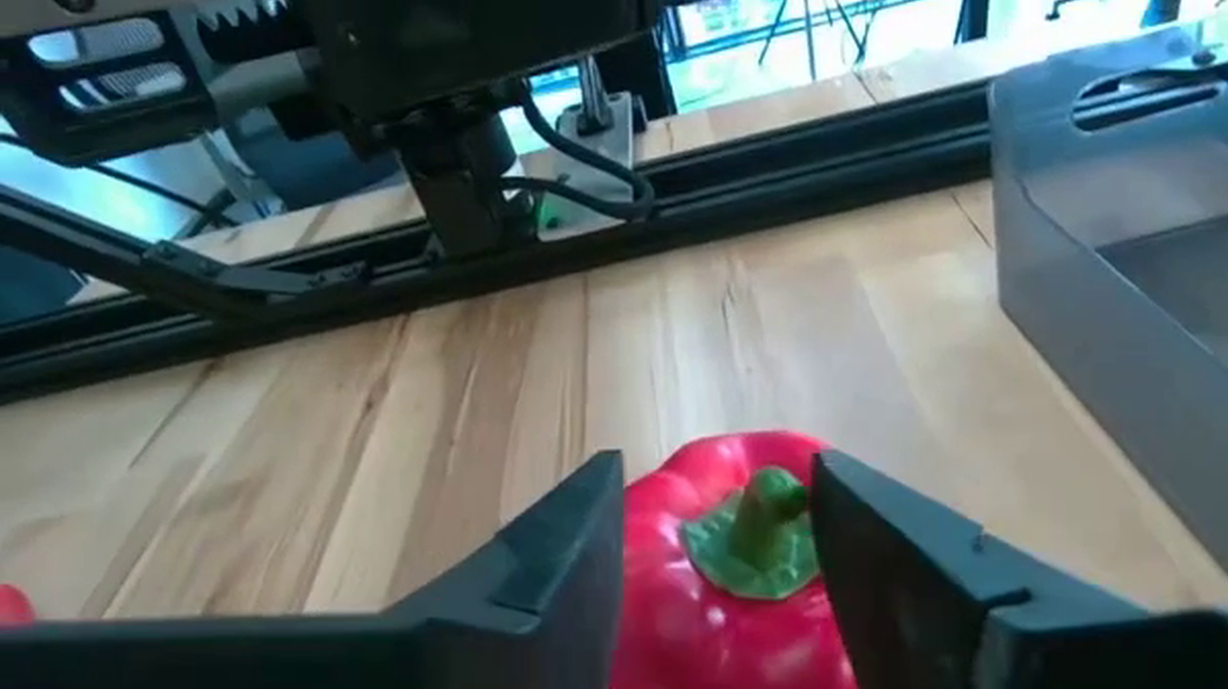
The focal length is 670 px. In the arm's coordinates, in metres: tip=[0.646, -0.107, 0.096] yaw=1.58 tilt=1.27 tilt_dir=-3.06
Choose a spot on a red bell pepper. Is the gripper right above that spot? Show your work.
Red bell pepper: at (741, 579)
Spot straight below the gripper: (740, 514)
Offset right in the image ~ -0.001 m
Offset up in the image ~ -0.008 m
Image right, in the arm's axes = (cos(yaw), sin(yaw)) = (cos(1.58), sin(1.58)) = (-0.009, 1.000)
Image up, in the arm's axes = (-sin(yaw), cos(yaw)) = (-1.000, -0.009)
Move = offset right * image right + offset up * image up = -0.001 * (-0.009, 1.000) + (-0.008) * (-1.000, -0.009) = (0.008, -0.001) m
Target = tip + move = (0.646, -0.107) + (0.008, -0.001) = (0.654, -0.108) m
Length of the move = sqrt(0.008**2 + (-0.001)**2) = 0.008 m
Lined up (within 0.02 m)? 0.008 < 0.02, so yes
